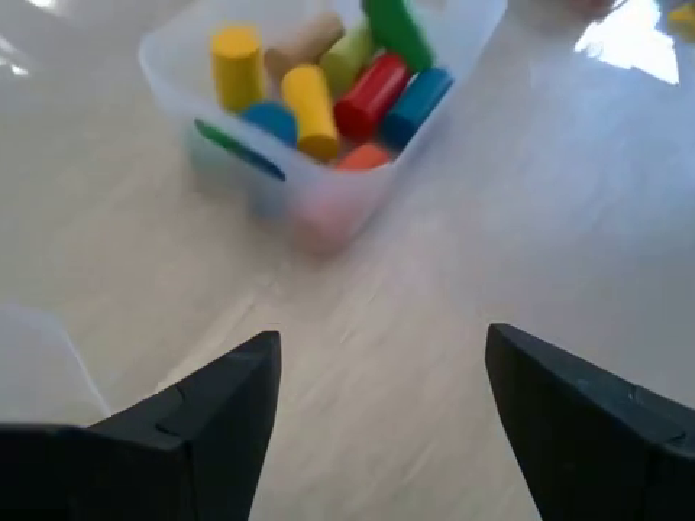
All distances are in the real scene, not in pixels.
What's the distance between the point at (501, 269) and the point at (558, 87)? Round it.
around 8 inches

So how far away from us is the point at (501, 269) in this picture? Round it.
around 12 inches

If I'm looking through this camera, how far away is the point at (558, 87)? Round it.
around 15 inches

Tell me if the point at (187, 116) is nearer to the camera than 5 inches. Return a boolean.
false

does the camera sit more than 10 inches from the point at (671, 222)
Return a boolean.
true

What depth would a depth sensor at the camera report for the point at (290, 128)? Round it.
around 9 inches

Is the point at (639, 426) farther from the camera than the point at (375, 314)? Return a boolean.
false

